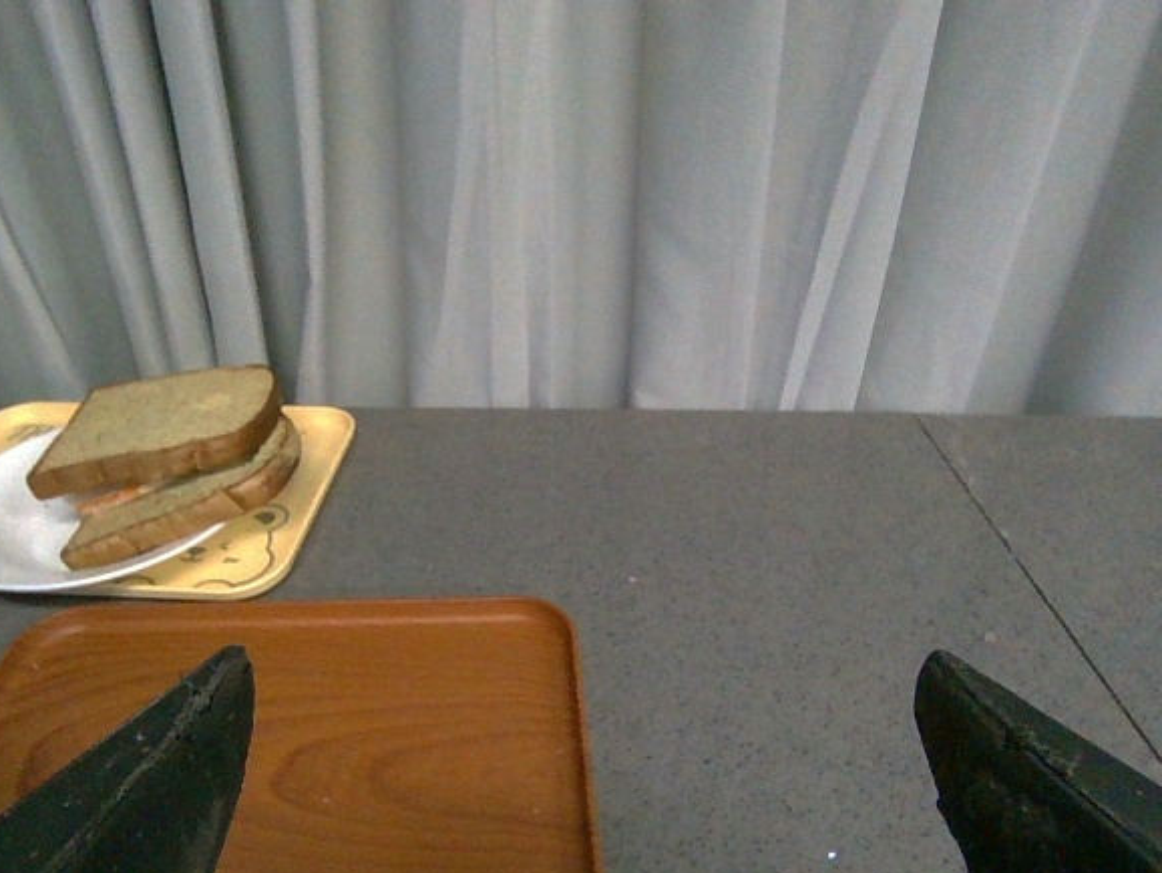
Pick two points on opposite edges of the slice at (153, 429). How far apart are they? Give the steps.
Real span ≈ 14.5 cm
Endpoints: (48, 448), (280, 407)
Span in pixels = √((280 − 48)² + (448 − 407)²) = 236 px
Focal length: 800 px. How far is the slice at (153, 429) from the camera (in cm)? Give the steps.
Depth = focal length × real span ÷ span in pixels = 800 × 14.5 ÷ 236 = 49.2 cm
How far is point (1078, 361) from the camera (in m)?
0.643
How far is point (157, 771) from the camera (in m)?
0.076
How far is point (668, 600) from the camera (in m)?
0.472
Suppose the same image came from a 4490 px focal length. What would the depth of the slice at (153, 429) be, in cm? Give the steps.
Depth = focal length × real span ÷ span in pixels = 4490 × 14.5 ÷ 236 = 275.9 cm
